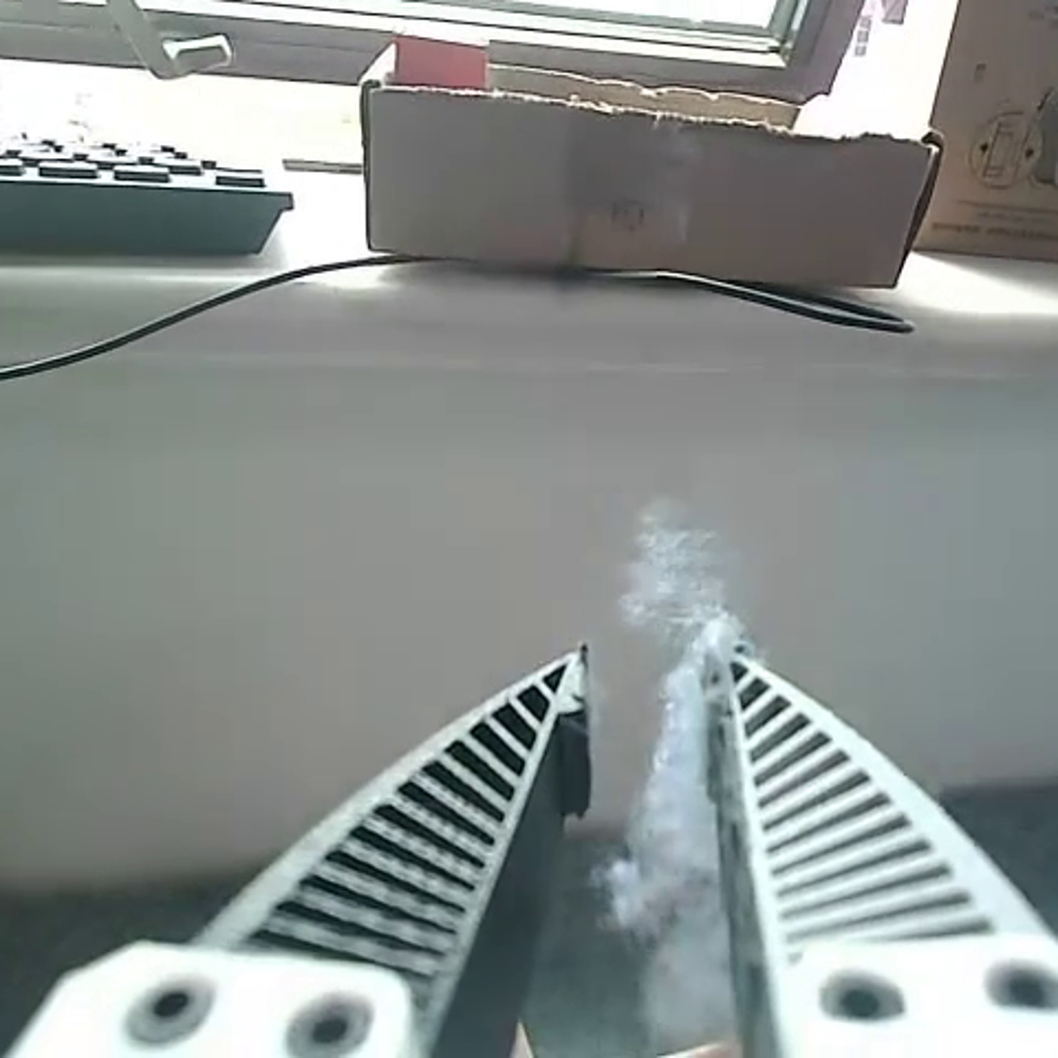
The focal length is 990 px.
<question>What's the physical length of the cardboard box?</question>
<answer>7.1 in</answer>
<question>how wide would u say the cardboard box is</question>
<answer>1.9 in</answer>
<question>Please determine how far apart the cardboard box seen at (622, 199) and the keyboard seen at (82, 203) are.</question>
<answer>6.2 in</answer>
